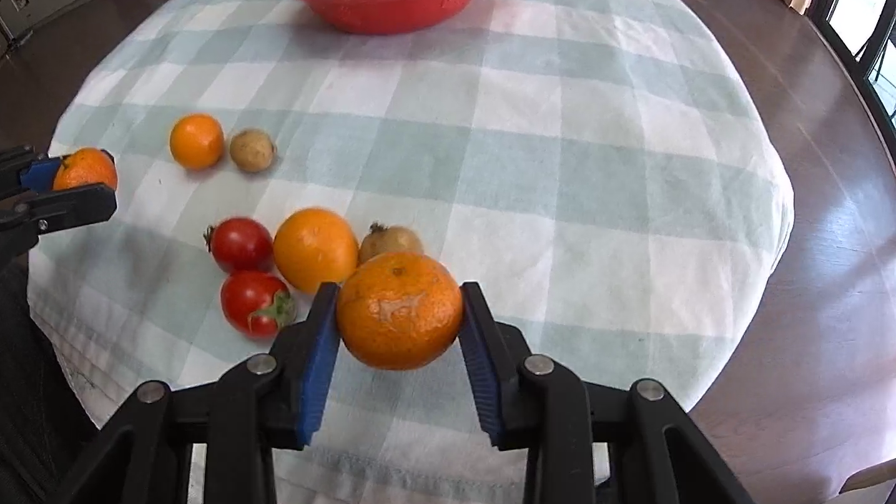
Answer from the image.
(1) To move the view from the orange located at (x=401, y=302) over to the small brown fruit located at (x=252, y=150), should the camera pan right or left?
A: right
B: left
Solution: B
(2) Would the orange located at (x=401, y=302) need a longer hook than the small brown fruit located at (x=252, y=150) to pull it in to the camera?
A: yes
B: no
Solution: B
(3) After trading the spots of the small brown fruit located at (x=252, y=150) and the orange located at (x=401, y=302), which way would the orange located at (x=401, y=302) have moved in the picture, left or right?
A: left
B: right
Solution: A
